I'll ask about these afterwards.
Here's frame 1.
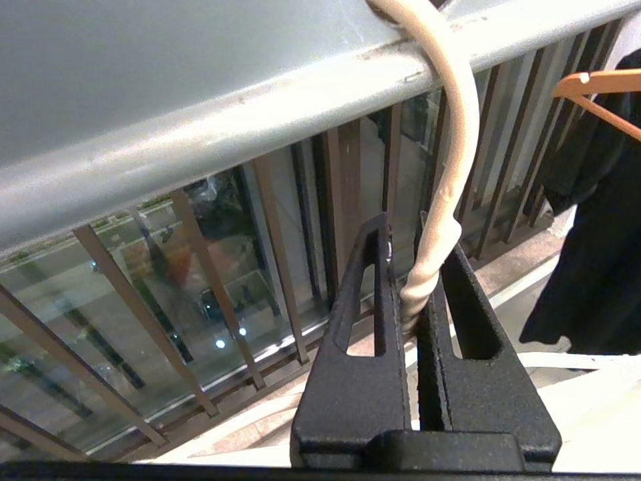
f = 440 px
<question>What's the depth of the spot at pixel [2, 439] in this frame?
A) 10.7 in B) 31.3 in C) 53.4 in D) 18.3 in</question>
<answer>B)</answer>
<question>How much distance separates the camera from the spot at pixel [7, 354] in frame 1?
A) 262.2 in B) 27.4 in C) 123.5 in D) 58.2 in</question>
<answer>B)</answer>
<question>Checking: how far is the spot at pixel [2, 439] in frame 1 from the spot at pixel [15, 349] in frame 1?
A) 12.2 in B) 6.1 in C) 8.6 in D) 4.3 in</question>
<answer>C)</answer>
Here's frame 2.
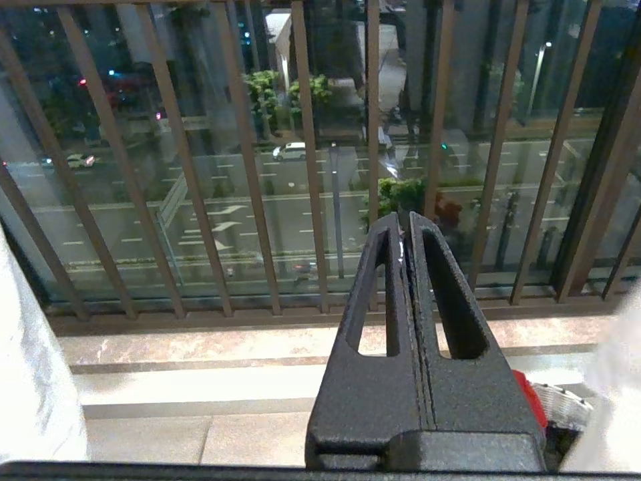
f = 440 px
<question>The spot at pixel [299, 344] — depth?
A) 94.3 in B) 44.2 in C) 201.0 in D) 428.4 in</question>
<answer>B)</answer>
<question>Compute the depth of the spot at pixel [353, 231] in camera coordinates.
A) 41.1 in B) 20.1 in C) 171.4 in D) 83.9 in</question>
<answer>A)</answer>
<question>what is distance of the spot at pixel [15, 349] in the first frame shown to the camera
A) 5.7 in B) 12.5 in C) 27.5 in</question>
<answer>C)</answer>
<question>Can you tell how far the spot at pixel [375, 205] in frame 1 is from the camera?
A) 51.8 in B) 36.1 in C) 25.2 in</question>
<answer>B)</answer>
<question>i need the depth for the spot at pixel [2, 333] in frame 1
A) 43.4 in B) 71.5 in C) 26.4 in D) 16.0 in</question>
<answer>C)</answer>
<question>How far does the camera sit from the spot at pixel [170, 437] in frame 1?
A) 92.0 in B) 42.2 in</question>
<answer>B)</answer>
